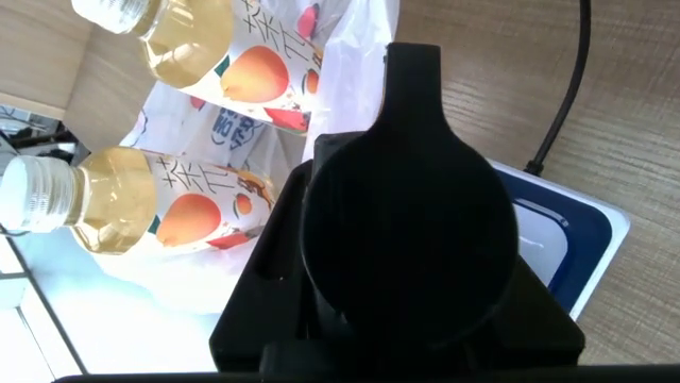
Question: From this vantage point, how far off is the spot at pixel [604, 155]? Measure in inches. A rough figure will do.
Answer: 8 inches.

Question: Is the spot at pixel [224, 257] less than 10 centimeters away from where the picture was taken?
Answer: No.

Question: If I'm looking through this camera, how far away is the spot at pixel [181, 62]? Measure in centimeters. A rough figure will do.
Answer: 20 centimeters.

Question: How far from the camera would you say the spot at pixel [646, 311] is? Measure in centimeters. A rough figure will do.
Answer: 18 centimeters.

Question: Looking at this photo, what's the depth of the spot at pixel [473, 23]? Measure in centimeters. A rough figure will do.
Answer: 24 centimeters.

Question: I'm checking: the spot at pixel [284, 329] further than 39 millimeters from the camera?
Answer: Yes.

